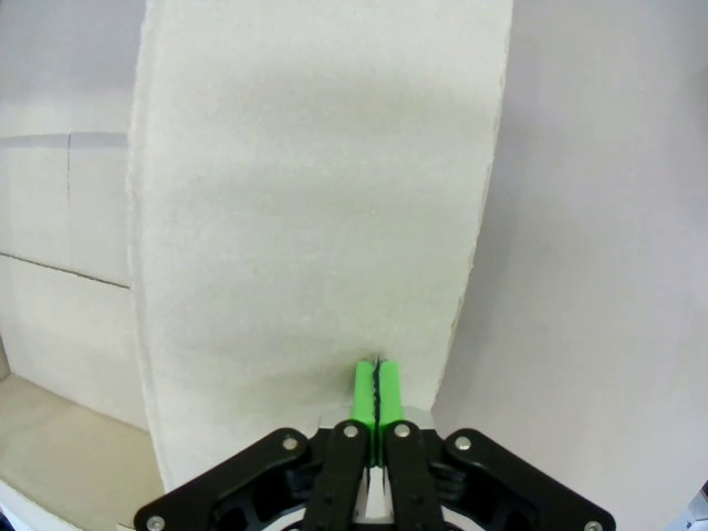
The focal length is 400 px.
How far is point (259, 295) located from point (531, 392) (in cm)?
19.0

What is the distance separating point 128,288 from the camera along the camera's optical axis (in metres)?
0.23

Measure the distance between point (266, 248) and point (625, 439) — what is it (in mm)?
299

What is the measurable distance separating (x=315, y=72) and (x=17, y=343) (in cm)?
35.3

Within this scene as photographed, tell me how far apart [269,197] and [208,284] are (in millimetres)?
34

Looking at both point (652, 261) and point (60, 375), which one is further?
point (60, 375)

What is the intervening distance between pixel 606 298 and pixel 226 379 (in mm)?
211

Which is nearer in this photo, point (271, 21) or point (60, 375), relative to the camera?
point (271, 21)

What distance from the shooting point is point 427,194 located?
0.389ft

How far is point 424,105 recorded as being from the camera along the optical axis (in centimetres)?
10.8

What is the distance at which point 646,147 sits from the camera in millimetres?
173

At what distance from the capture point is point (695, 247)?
0.19 metres

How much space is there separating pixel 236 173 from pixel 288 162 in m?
0.01

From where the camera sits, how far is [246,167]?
4.22 inches

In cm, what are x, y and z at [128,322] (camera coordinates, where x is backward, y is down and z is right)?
(-23.6, 3.1, -15.2)

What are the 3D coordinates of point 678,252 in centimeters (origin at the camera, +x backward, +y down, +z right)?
(-19.0, -1.5, 20.6)

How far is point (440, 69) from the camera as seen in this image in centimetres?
10.4

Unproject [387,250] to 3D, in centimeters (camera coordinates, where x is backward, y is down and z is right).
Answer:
(-12.3, -0.8, 1.0)

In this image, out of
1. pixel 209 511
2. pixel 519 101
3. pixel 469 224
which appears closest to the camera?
pixel 209 511

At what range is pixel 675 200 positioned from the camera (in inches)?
7.09

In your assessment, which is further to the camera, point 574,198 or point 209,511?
point 574,198

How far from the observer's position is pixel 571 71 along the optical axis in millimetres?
166

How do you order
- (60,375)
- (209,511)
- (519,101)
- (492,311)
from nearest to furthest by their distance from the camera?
(209,511) → (519,101) → (492,311) → (60,375)
